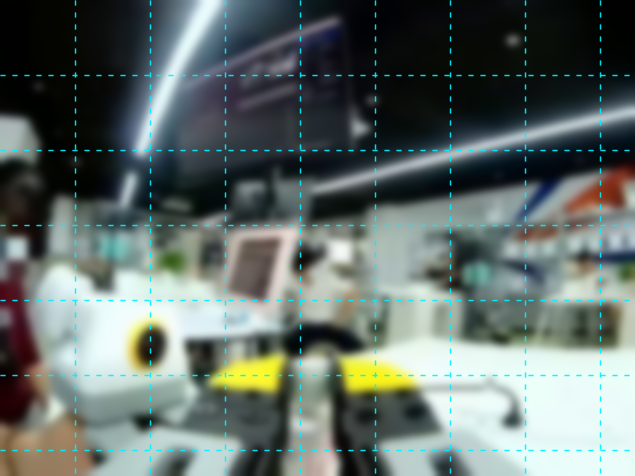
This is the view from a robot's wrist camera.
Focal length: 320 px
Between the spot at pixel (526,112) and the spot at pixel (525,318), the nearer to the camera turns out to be the spot at pixel (526,112).
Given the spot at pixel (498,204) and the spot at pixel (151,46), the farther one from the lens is the spot at pixel (498,204).
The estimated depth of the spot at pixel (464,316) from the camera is 13 feet.
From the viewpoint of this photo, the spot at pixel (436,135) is 12 feet away.
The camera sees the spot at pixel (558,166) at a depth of 13 feet.
